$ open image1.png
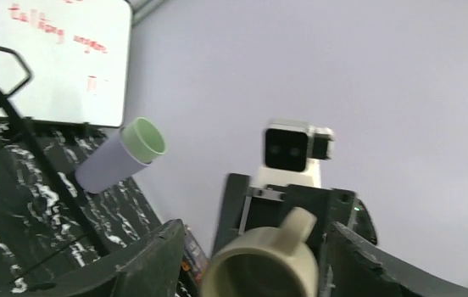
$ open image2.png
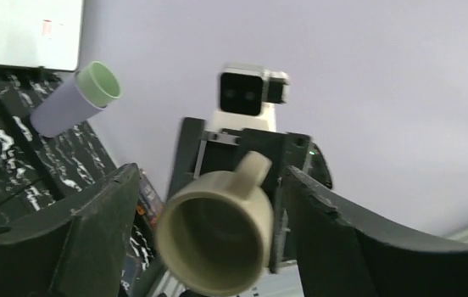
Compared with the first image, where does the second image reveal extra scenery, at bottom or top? Bottom
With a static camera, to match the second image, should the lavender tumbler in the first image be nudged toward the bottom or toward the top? Toward the top
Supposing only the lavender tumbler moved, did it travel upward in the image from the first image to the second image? Yes
